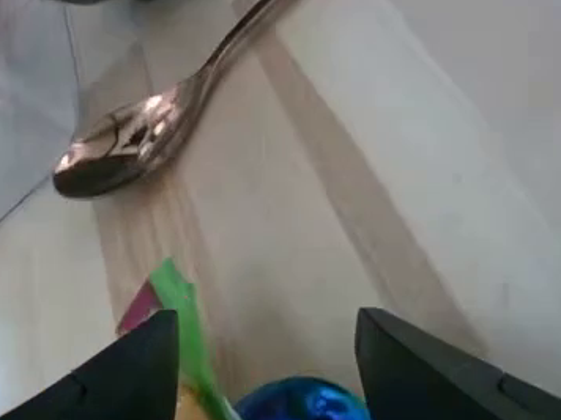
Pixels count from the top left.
### Does reaching the blue spoon near [312, 419] with the camera take a longer move than reaching the rose-gold spoon near [122, 136]?
no

### If a flashlight at the rose-gold spoon near [122, 136] were aimed straight at the blue spoon near [312, 419], which way across the photo would its beam point, left or right?
right

### Counting sideways only, which of the blue spoon near [312, 419] or the rose-gold spoon near [122, 136] sits farther from the right side of the frame?
the rose-gold spoon

